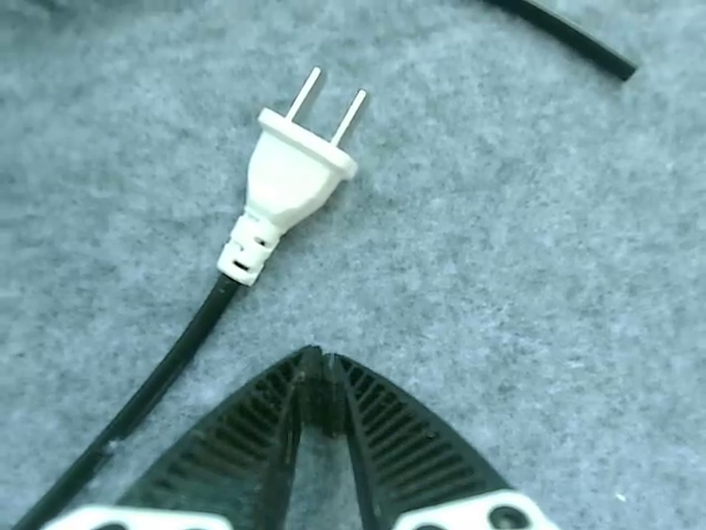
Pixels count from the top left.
* **point-to-point distance pixel (672,256)–the white two-prong plug at (289,170) (m):** 0.099
* **pixel (514,204) depth (m):** 0.127
* **the white two-prong plug at (289,170) camera depth (m):** 0.114
* **pixel (686,367) depth from viewpoint (m):** 0.125
* **pixel (357,247) distance from pixel (686,367) (m):** 0.088
* **pixel (128,211) to pixel (295,75) straight line (m):** 0.054
